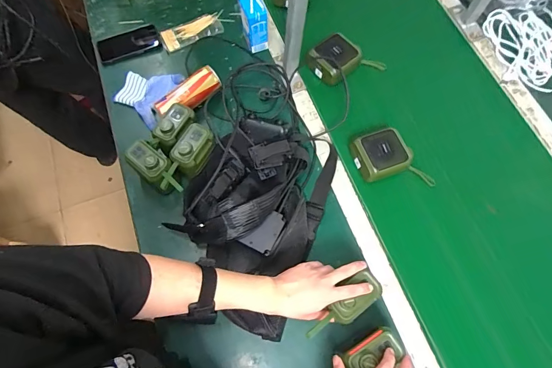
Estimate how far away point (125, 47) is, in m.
0.826
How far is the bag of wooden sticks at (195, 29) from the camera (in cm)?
83.4
